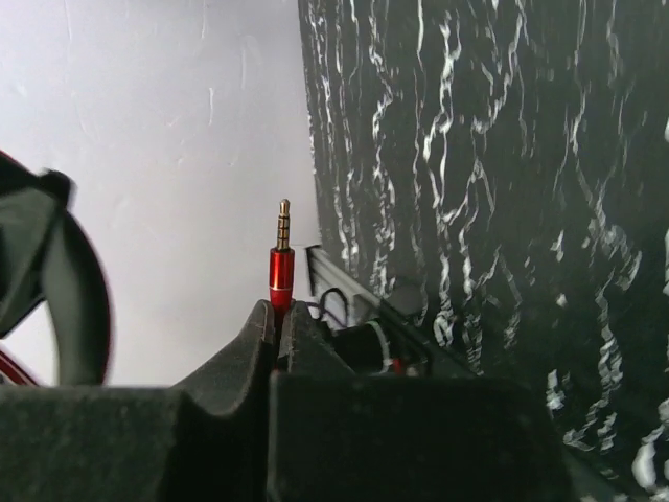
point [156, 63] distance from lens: 26 inches
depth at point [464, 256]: 15 inches
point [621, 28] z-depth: 9 inches
